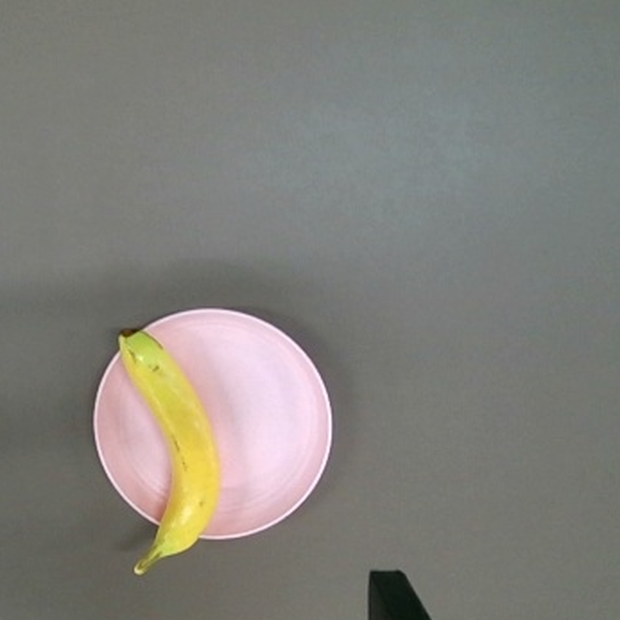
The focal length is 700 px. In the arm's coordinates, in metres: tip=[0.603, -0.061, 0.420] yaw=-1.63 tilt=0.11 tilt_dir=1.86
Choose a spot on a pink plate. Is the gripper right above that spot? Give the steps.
Pink plate: at (260, 387)
Where the gripper would land: (243, 329)
Gap right in the image ≈ 0.014 m
Gap up in the image ≈ -0.051 m
Image right, in the arm's axes = (cos(yaw), sin(yaw)) = (cos(-1.63), sin(-1.63)) = (-0.059, -0.998)
Image up, in the arm's axes = (-sin(yaw), cos(yaw)) = (0.998, -0.059)
Move = gap right × image right + gap up × image up = 0.014 × (-0.059, -0.998) + (-0.051) × (0.998, -0.059) = (-0.052, -0.011) m
New position = tip + move = (0.603, -0.061) + (-0.052, -0.011) = (0.551, -0.072) m
Distance to move = √((-0.052)² + (-0.011)²) = 0.053 m
Lined up (within 0.02 m)? 0.053 ≥ 0.02, so no
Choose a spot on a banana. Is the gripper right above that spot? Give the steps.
Banana: at (156, 375)
Where the gripper would land: (243, 329)
Gap right in the image ≈ -0.068 m
Gap up in the image ≈ -0.034 m
Image right, in the arm's axes = (cos(yaw), sin(yaw)) = (cos(-1.63), sin(-1.63)) = (-0.059, -0.998)
Image up, in the arm's axes = (-sin(yaw), cos(yaw)) = (0.998, -0.059)
Move = gap right × image right + gap up × image up = -0.068 × (-0.059, -0.998) + (-0.034) × (0.998, -0.059) = (-0.030, 0.070) m
New position = tip + move = (0.603, -0.061) + (-0.030, 0.070) = (0.573, 0.009) m
Distance to move = √((-0.030)² + 0.070²) = 0.076 m
Lined up (within 0.02 m)? 0.076 ≥ 0.02, so no
